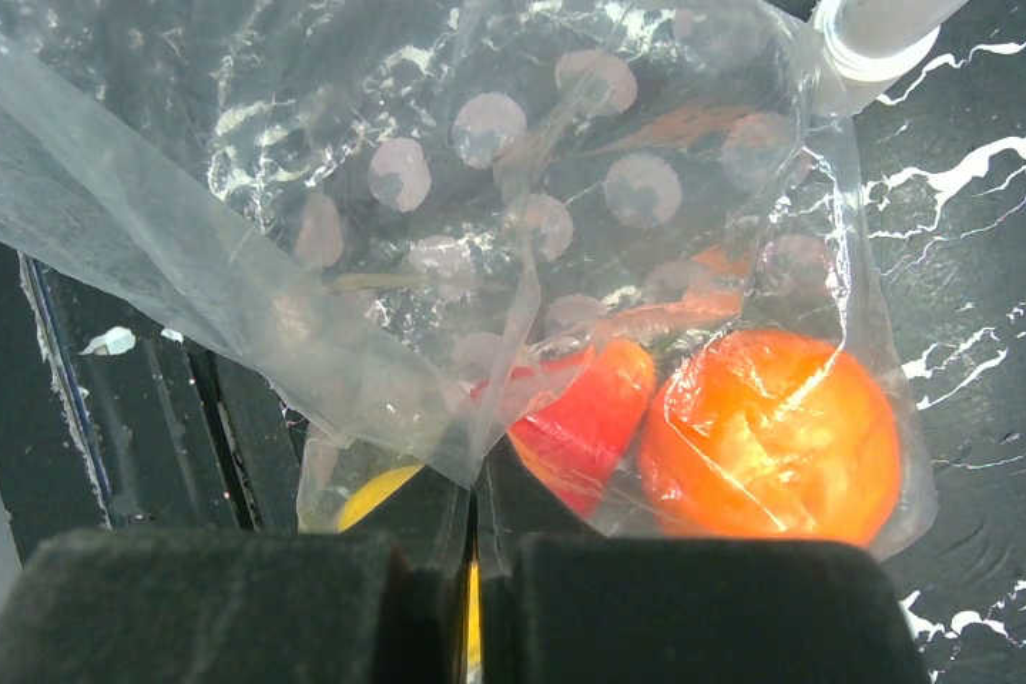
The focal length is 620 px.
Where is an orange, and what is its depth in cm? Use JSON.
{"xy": [768, 442], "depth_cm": 17.4}
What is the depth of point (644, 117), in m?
0.229
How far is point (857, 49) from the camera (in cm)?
17.5
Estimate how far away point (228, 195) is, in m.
0.270
